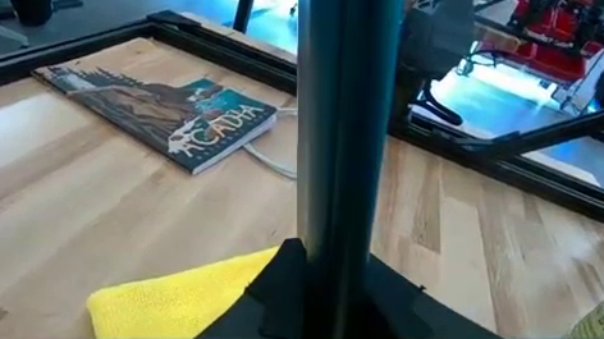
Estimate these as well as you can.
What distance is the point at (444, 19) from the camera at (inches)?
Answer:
19.4
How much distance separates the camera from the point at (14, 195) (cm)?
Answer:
28.6
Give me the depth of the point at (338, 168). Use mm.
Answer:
65
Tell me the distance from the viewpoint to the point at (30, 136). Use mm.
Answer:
345
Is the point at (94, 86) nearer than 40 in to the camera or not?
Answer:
yes
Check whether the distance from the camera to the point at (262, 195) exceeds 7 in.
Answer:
yes
